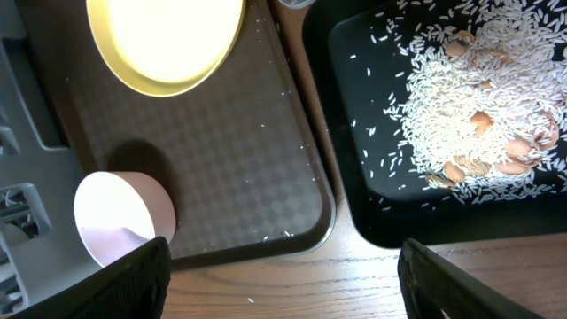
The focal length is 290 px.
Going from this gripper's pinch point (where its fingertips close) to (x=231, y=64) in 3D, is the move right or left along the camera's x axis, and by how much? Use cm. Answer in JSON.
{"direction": "left", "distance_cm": 4.6}

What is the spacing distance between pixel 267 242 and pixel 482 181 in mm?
194

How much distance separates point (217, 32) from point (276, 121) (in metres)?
0.100

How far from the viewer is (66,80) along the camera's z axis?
0.357 m

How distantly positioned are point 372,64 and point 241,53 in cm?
11.7

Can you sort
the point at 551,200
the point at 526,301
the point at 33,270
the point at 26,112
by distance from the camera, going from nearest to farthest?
the point at 551,200 < the point at 526,301 < the point at 33,270 < the point at 26,112

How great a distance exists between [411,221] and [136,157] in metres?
0.299

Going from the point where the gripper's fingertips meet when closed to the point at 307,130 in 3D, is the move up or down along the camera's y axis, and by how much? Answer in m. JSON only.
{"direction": "up", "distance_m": 0.059}

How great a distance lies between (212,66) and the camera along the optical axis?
0.270 metres

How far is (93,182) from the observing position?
0.315m

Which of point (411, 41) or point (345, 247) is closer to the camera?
point (411, 41)

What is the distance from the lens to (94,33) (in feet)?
0.985

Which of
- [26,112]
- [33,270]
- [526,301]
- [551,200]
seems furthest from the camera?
[26,112]

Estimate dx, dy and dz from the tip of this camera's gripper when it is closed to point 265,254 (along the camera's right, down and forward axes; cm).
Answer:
(-1.6, 6.3, 19.6)

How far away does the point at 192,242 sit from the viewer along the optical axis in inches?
12.96

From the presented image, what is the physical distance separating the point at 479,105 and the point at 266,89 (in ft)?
0.551

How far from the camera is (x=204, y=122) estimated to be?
0.294 meters

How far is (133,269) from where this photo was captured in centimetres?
8.0

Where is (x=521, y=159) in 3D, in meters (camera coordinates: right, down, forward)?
(0.169, 0.001, 0.200)

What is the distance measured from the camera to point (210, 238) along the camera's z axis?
1.046 feet

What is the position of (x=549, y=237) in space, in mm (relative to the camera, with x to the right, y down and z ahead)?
(195, 57, 207)

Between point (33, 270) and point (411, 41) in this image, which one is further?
point (33, 270)

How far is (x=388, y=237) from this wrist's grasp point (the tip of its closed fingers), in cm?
15.4

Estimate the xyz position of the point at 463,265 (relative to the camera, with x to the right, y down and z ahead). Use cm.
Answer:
(14.8, 8.7, 23.1)

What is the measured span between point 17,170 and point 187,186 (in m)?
0.197

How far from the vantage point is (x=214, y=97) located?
0.931ft

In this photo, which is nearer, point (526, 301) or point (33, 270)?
point (526, 301)
